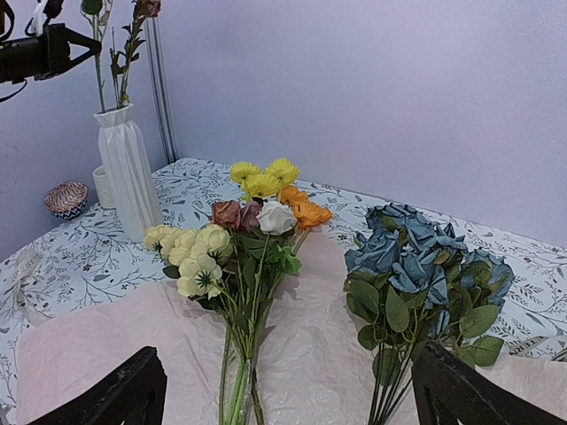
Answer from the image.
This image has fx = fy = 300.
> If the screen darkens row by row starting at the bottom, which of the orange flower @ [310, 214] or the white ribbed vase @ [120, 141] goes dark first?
The orange flower
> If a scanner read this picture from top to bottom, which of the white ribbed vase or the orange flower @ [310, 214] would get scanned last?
The orange flower
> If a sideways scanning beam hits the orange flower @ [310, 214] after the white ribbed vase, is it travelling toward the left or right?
Right
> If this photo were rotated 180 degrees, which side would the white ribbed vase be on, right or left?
Right
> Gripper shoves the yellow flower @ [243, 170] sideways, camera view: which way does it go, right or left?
Left
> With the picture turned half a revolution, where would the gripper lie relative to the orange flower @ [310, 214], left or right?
Right
